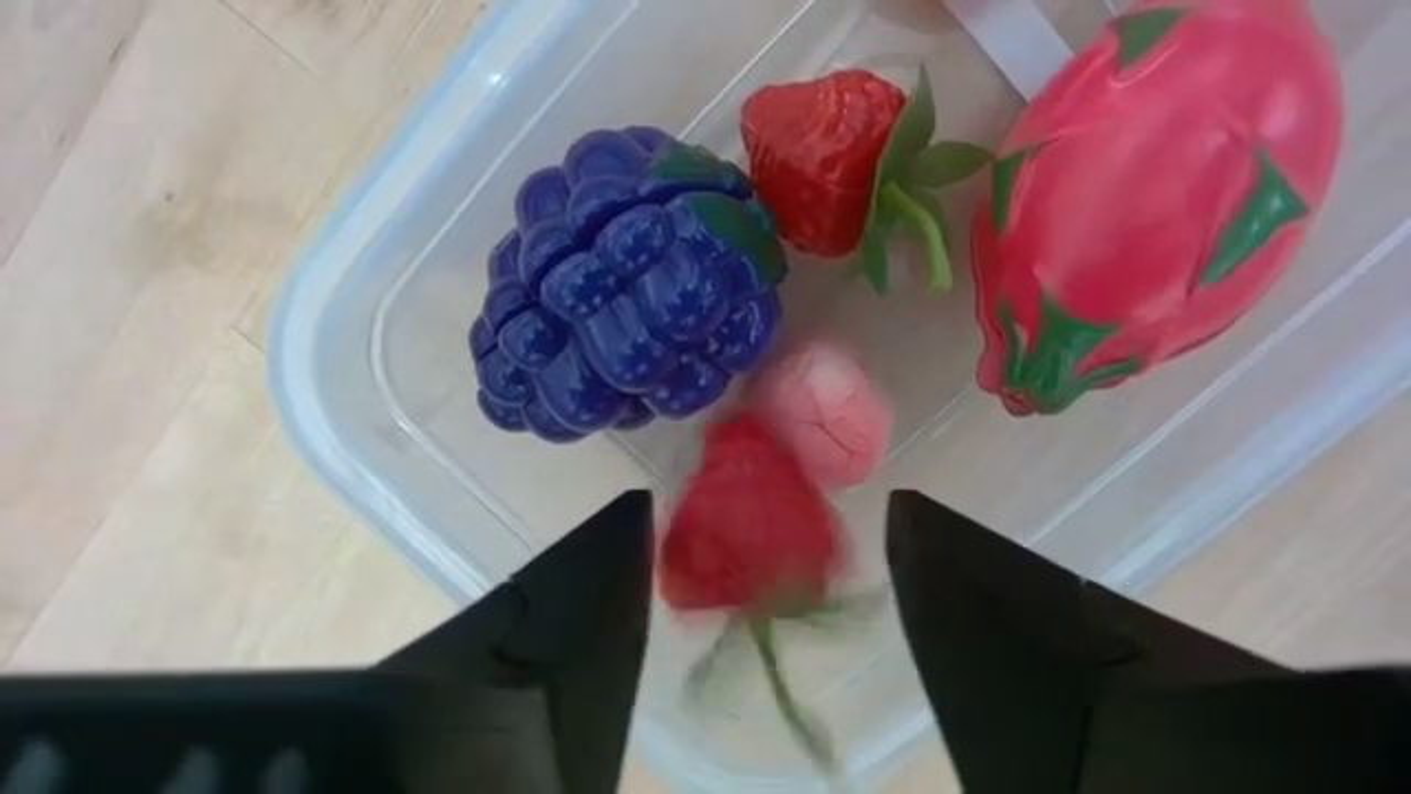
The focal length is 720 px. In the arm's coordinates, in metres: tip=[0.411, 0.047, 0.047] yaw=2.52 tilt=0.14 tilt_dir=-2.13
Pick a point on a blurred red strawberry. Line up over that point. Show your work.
Blurred red strawberry: at (750, 526)
Spot straight below the gripper: (777, 527)
Offset right in the image: about -0.005 m
Offset up in the image: about 0.003 m
Image right, in the arm's axes = (cos(yaw), sin(yaw)) = (cos(2.52), sin(2.52)) = (-0.813, 0.582)
Image up, in the arm's axes = (-sin(yaw), cos(yaw)) = (-0.582, -0.813)
Move = offset right * image right + offset up * image up = -0.005 * (-0.813, 0.582) + 0.003 * (-0.582, -0.813) = (0.002, -0.005) m
Goal = tip + move = (0.411, 0.047) + (0.002, -0.005) = (0.413, 0.042) m
Length of the move = sqrt(0.002^2 + (-0.005)^2) = 0.005 m
Lined up before the move (within 0.02 m)? 0.005 < 0.02, so yes
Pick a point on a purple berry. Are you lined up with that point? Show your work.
Purple berry: at (618, 281)
Spot straight below the gripper: (777, 527)
Offset right in the image: about -0.024 m
Offset up in the image: about 0.037 m
Image right, in the arm's axes = (cos(yaw), sin(yaw)) = (cos(2.52), sin(2.52)) = (-0.813, 0.582)
Image up, in the arm's axes = (-sin(yaw), cos(yaw)) = (-0.582, -0.813)
Move = offset right * image right + offset up * image up = -0.024 * (-0.813, 0.582) + 0.037 * (-0.582, -0.813) = (-0.002, -0.044) m
Goal = tip + move = (0.411, 0.047) + (-0.002, -0.044) = (0.409, 0.003) m
Length of the move = sqrt((-0.002)^2 + (-0.044)^2) = 0.044 m
Lined up (within 0.02 m)? 0.044 >= 0.02, so no
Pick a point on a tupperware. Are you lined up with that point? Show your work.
Tupperware: at (378, 331)
Spot straight below the gripper: (777, 527)
Offset right in the image: about -0.085 m
Offset up in the image: about 0.024 m
Image right, in the arm's axes = (cos(yaw), sin(yaw)) = (cos(2.52), sin(2.52)) = (-0.813, 0.582)
Image up, in the arm's axes = (-sin(yaw), cos(yaw)) = (-0.582, -0.813)
Move = offset right * image right + offset up * image up = -0.085 * (-0.813, 0.582) + 0.024 * (-0.582, -0.813) = (0.055, -0.069) m
Goal = tip + move = (0.411, 0.047) + (0.055, -0.069) = (0.466, -0.022) m
Length of the move = sqrt(0.055^2 + (-0.069)^2) = 0.088 m
Lined up (within 0.02 m)? 0.088 >= 0.02, so no
